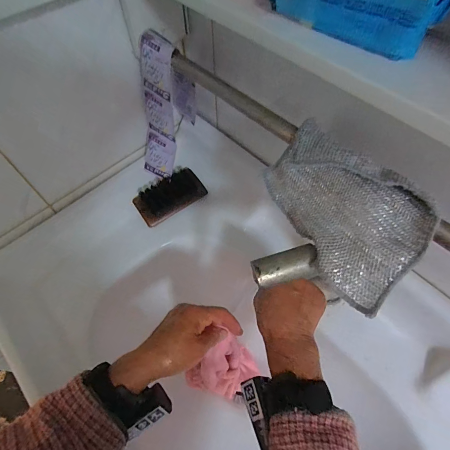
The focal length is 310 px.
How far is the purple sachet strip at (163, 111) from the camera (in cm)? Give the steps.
Opposite edges: (155, 31), (161, 177)
Real size ≈ 23.9 cm
Apparent size = √((161 - 155)² + (177 - 31)²) = 146 px
Distance from the camera = focal length · real size / apparent size = 310 · 23.9 / 146 = 50.7 cm
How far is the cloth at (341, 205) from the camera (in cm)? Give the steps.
Opposite edges: (278, 159), (414, 266)
Real size ≈ 16.1 cm
Apparent size = √((414 - 278)² + (266 - 159)²) = 173 px
Distance from the camera = focal length · real size / apparent size = 310 · 16.1 / 173 = 28.8 cm
